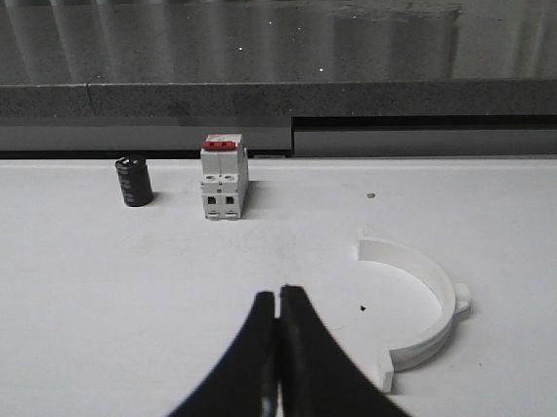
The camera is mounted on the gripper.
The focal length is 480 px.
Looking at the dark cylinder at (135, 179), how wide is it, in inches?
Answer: 1.2 inches
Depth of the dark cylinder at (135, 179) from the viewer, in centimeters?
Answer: 48.2 centimeters
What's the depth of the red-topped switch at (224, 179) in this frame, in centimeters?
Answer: 45.1 centimeters
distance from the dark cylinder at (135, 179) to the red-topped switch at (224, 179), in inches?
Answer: 3.8 inches
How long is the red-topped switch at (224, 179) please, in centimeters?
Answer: 8.3 centimeters
